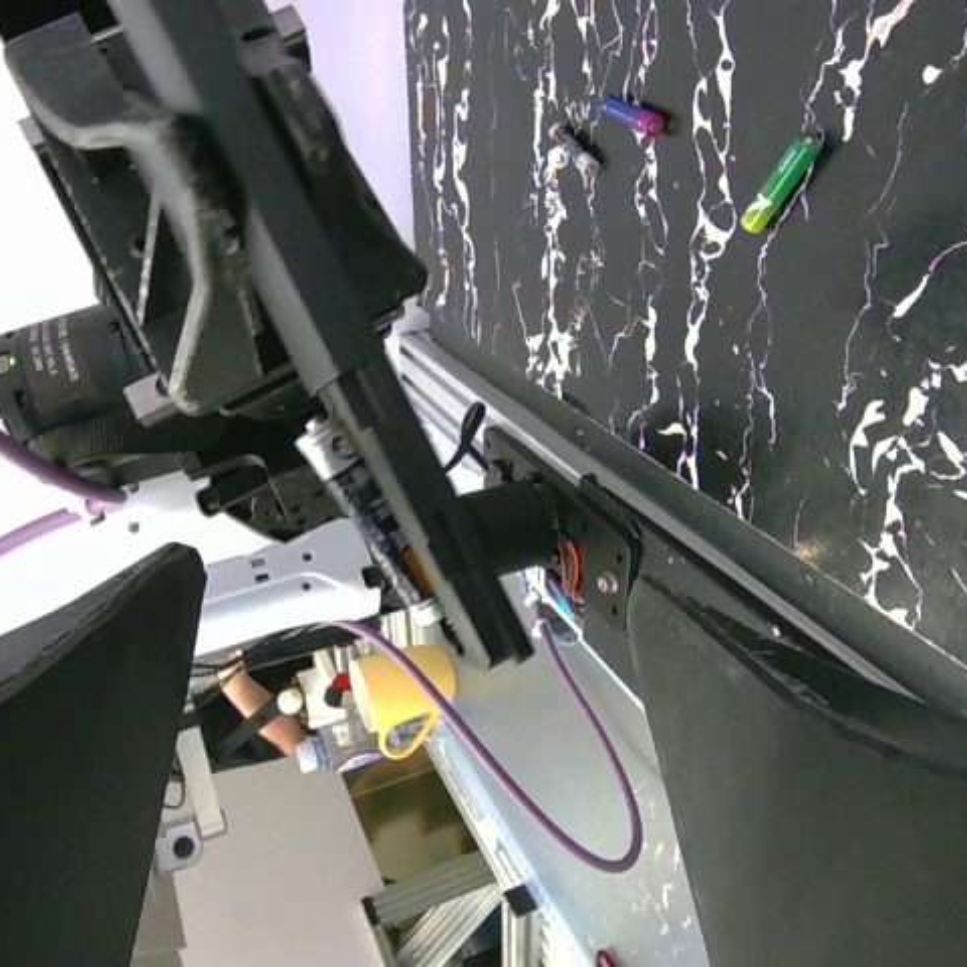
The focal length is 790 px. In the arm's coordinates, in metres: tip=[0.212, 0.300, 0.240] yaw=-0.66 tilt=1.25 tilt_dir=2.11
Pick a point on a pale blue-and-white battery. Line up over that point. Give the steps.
Pale blue-and-white battery: at (373, 510)
Going straight down, the gripper lands at: (411, 594)
Error right in the picture: about -0.003 m
Error up in the picture: about 0.018 m
Picture right, in the arm's axes = (cos(yaw), sin(yaw)) = (cos(-0.66), sin(-0.66)) = (0.790, -0.613)
Picture up, in the arm's axes = (-sin(yaw), cos(yaw)) = (0.613, 0.790)
Move = error right * picture right + error up * picture up = -0.003 * (0.790, -0.613) + 0.018 * (0.613, 0.790) = (0.009, 0.016) m
Target = tip + move = (0.212, 0.300) + (0.009, 0.016) = (0.221, 0.316) m
Distance to move = sqrt(0.009^2 + 0.016^2) = 0.018 m
Already lined up (within 0.02 m)? 0.018 < 0.02, so yes
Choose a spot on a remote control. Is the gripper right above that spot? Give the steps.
Remote control: at (313, 323)
Going straight down, the gripper lands at: (411, 594)
Error right in the picture: about -0.002 m
Error up in the picture: about 0.054 m
Picture right, in the arm's axes = (cos(yaw), sin(yaw)) = (cos(-0.66), sin(-0.66)) = (0.790, -0.613)
Picture up, in the arm's axes = (-sin(yaw), cos(yaw)) = (0.613, 0.790)
Move = error right * picture right + error up * picture up = -0.002 * (0.790, -0.613) + 0.054 * (0.613, 0.790) = (0.032, 0.044) m
Target = tip + move = (0.212, 0.300) + (0.032, 0.044) = (0.244, 0.344) m
Distance to move = sqrt(0.032^2 + 0.044^2) = 0.054 m
Lined up (within 0.02 m)? 0.054 >= 0.02, so no
